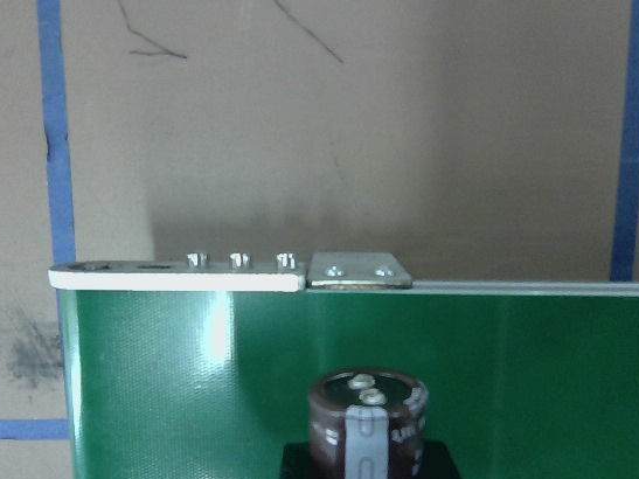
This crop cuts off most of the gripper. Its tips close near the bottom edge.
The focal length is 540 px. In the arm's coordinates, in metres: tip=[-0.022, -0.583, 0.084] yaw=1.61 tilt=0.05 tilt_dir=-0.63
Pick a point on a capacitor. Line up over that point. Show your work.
Capacitor: pixel (366, 409)
Where the gripper would land: (362, 476)
Gap right in the picture ≈ -0.001 m
Gap up in the picture ≈ 0.034 m
Picture right, in the arm's axes = (cos(yaw), sin(yaw)) = (cos(1.61), sin(1.61)) = (-0.039, 0.999)
Picture up, in the arm's axes = (-sin(yaw), cos(yaw)) = (-0.999, -0.039)
Move = gap right · picture right + gap up · picture up = -0.001 · (-0.039, 0.999) + 0.034 · (-0.999, -0.039) = (-0.034, -0.002) m
Goal = tip + move = (-0.022, -0.583) + (-0.034, -0.002) = (-0.056, -0.585) m
Length of the move = √((-0.034)² + (-0.002)²) = 0.034 m
Lined up already (within 0.02 m)? 0.034 ≥ 0.02, so no
